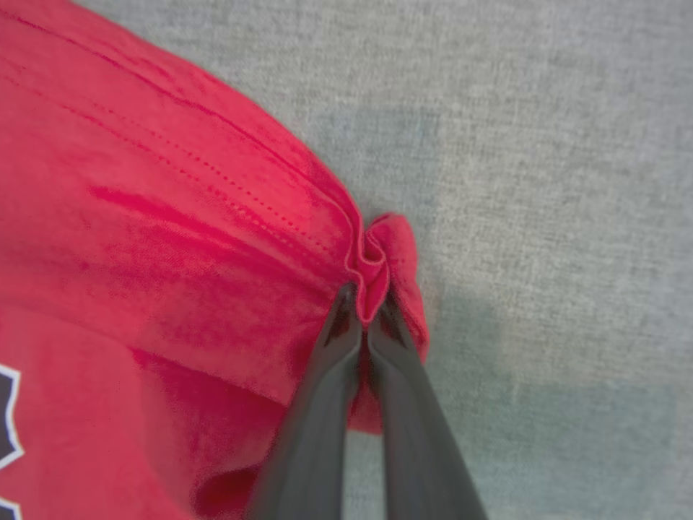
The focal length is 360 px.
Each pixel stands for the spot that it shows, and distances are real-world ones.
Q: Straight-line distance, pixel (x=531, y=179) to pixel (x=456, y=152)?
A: 2 centimetres
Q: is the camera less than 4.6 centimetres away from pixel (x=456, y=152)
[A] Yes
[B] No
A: B
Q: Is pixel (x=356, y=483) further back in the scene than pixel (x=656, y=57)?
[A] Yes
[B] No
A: A
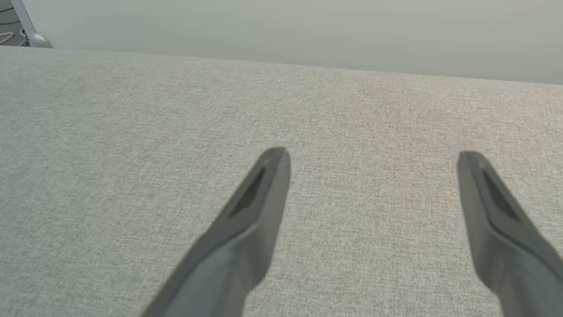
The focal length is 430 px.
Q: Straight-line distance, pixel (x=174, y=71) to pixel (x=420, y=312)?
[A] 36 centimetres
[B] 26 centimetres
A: A
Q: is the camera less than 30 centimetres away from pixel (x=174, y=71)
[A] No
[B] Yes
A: A
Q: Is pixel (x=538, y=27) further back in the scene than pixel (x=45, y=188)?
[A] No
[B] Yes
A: B
